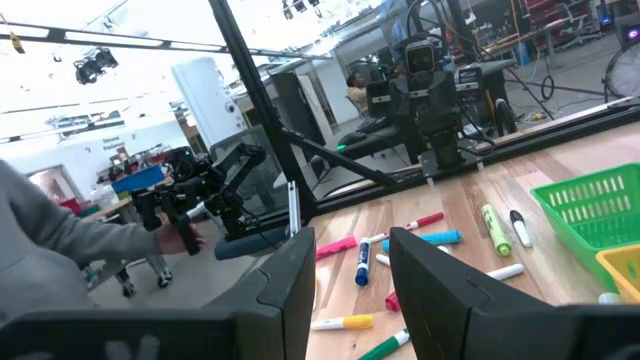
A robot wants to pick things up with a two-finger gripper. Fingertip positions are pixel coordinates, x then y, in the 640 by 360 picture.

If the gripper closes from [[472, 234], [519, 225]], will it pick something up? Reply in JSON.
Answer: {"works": false, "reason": "blocked"}

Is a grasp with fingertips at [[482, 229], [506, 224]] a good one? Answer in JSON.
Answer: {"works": true}

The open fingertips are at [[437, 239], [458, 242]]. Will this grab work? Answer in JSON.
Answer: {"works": false, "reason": "finger_hits_object"}

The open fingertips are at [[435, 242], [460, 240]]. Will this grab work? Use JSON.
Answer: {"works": false, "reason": "too_narrow"}

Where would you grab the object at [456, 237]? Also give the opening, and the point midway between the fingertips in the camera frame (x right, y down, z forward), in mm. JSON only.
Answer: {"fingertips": [[420, 243], [477, 239]], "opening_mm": 81, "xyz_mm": [183, 85, 471]}

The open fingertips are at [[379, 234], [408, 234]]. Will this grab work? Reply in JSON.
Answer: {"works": false, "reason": "misses"}

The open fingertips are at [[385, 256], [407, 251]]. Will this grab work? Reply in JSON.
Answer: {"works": false, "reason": "misses"}

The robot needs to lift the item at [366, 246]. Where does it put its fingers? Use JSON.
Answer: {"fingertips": [[354, 262], [376, 258]]}

